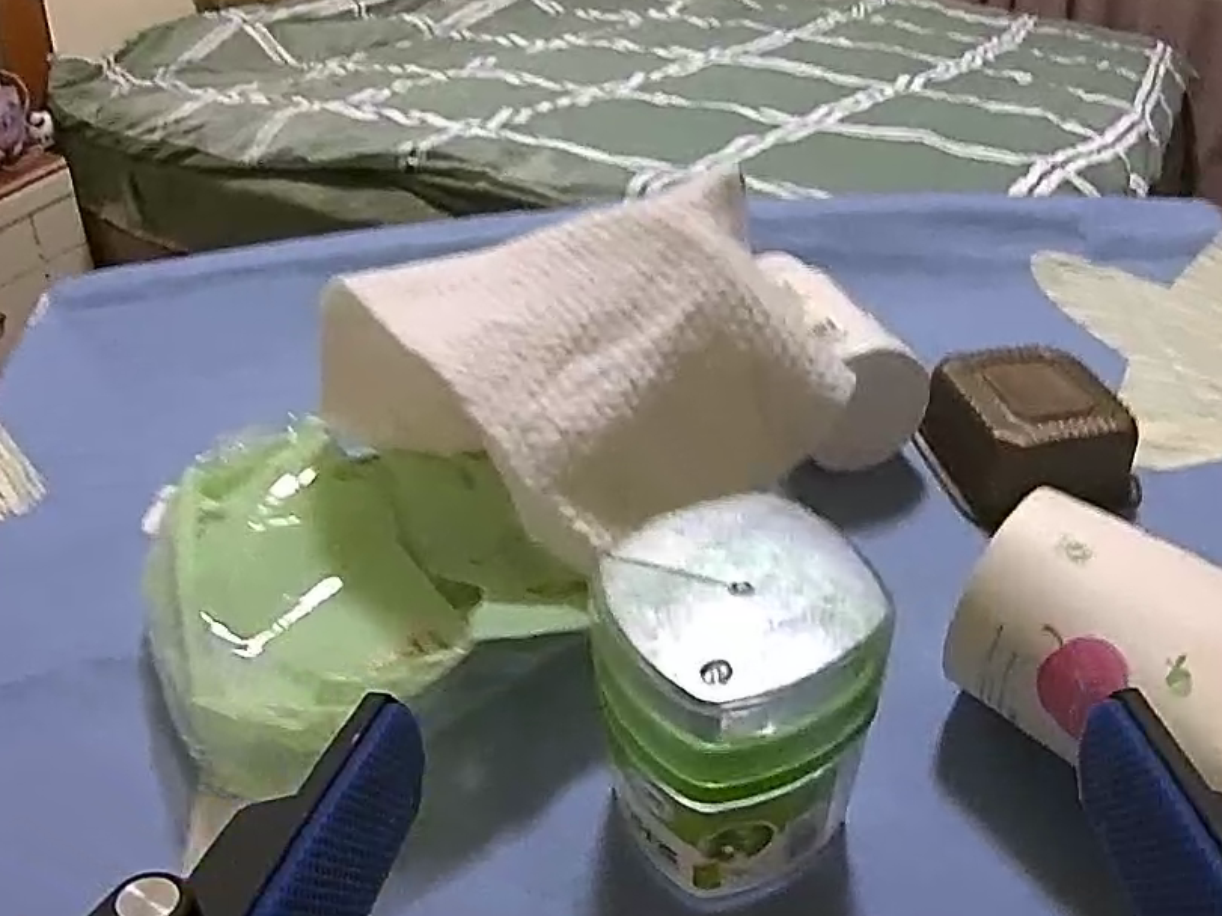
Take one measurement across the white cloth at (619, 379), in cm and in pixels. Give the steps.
True size ≈ 12.4 cm
Endpoints: (373, 447), (809, 327)
Size in the image = √((809 - 373)² + (447 - 327)²) = 452 px
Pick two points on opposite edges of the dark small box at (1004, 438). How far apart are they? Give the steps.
True size ≈ 7.4 cm
Endpoints: (922, 447), (1137, 425)
Size in the image = √((1137 - 922)² + (447 - 425)²) = 216 px
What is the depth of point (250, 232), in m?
1.228
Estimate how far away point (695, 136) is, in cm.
112.5
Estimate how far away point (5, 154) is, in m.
1.403
